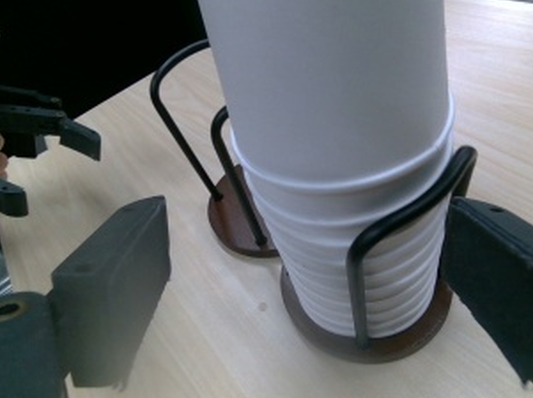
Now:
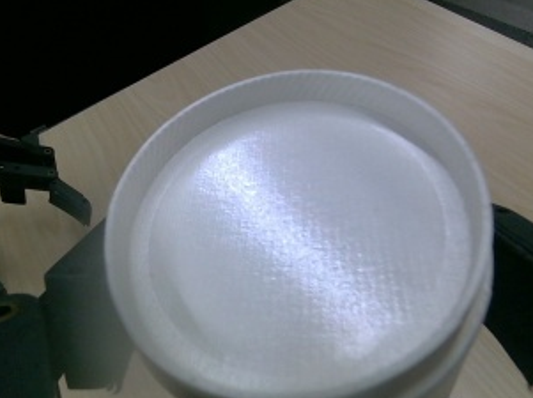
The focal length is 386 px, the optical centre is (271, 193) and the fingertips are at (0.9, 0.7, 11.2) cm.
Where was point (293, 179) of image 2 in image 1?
out of view
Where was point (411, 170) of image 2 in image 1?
out of view
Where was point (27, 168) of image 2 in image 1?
[37, 111]
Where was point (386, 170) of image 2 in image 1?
out of view
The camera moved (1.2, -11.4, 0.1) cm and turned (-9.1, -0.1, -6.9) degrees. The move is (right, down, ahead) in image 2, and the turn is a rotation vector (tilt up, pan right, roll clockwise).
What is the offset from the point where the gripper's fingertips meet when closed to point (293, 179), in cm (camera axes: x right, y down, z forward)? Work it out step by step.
In image 1: out of view, so can't triangulate
Depth ≈ 8.2 cm
Right of the camera = (x - centre x) × depth / focal length = (293 - 271) × 8.2 / 386 = 0.5 cm
Down from the camera = (y - centre y) × depth / focal length = (179 - 193) × 8.2 / 386 = -0.3 cm
From the fingertips = (right, down, depth) - fingertips = (0.5, -0.3, 8.2) - (0.9, 0.7, 11.2) = (-0.4, -1.0, -3.0) cm
If I closed now, would that point be between the fingertips? no
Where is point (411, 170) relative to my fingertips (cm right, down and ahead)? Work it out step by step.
In image 1: out of view, so can't triangulate
Depth ≈ 7.9 cm
Right of the camera = (x - centre x) × depth / focal length = (411 - 271) × 7.9 / 386 = 2.9 cm
Down from the camera = (y - centre y) × depth / focal length = (170 - 193) × 7.9 / 386 = -0.5 cm
From the fingertips = (right, down, depth) - fingertips = (2.9, -0.5, 7.9) - (0.9, 0.7, 11.2) = (2.0, -1.2, -3.3) cm
If I closed now, would that point be between the fingertips? no
